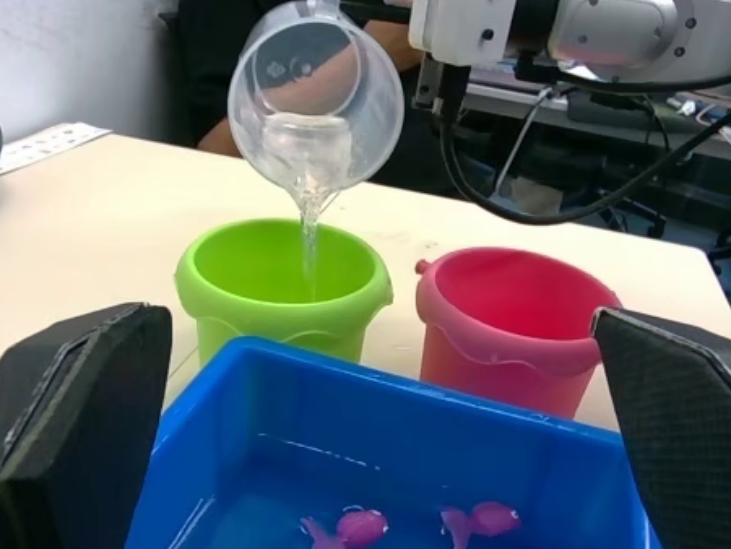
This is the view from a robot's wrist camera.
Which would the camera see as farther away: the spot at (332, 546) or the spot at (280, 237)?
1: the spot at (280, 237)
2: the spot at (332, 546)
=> 1
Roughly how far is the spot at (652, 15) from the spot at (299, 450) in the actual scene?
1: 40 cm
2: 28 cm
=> 2
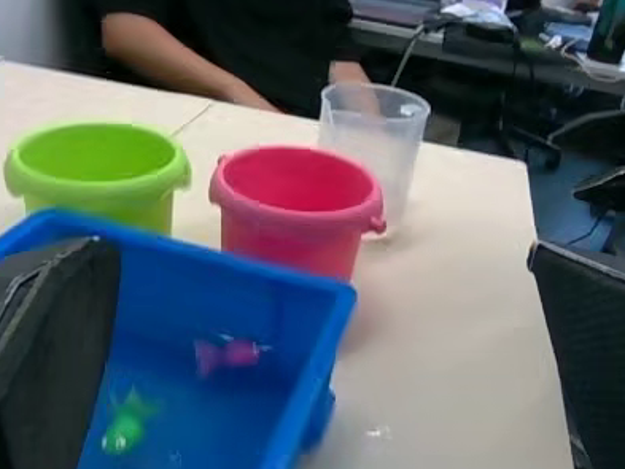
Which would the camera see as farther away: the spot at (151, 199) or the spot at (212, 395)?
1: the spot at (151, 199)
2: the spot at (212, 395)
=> 1
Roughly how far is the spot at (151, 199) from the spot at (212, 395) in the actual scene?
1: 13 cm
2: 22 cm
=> 1
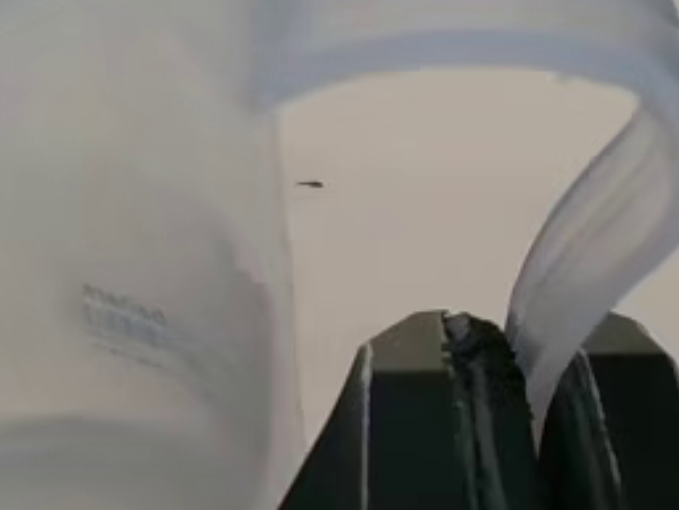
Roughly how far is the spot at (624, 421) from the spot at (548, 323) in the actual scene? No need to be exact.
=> 1 cm.
